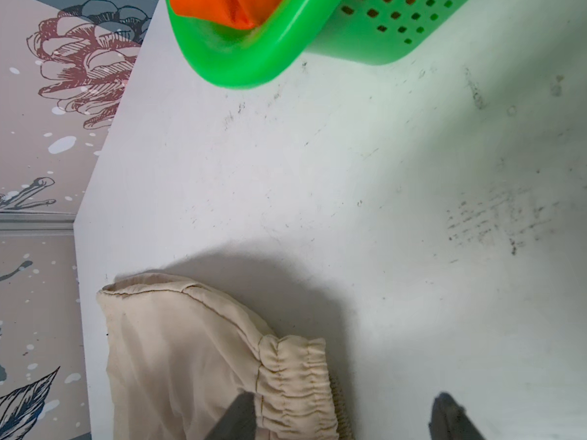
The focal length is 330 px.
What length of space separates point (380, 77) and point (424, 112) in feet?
0.12

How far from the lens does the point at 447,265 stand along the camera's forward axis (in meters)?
0.15

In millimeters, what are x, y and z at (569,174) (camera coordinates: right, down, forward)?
(108, -17, 114)

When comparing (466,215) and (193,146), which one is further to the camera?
(193,146)

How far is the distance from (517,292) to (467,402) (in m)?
0.06

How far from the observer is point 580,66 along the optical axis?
0.11 metres

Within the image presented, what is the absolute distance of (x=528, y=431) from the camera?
12.4 centimetres

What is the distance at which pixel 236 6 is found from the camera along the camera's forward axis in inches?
4.46

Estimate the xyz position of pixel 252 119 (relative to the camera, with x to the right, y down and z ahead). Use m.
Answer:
(-0.032, -0.080, 0.288)

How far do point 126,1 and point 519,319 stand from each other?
59.0cm

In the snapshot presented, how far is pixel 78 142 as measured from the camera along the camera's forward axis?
71.4 centimetres

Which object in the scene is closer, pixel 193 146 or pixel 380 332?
pixel 380 332

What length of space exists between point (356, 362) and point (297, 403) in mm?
41

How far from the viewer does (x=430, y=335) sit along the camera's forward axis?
0.523 ft

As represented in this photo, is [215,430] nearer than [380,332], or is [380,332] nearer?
[215,430]

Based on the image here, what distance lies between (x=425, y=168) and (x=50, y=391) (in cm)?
91.7

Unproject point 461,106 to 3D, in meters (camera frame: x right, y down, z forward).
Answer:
(0.081, -0.051, 0.148)

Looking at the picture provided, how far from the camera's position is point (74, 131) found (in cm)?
68.8

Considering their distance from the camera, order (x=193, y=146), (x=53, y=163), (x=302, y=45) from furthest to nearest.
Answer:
(x=53, y=163)
(x=193, y=146)
(x=302, y=45)

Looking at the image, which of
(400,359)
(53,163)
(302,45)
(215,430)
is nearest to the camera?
(215,430)

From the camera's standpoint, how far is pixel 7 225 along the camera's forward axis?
2.797ft

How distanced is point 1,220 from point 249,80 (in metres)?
0.96

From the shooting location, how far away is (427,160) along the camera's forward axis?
6.35 inches
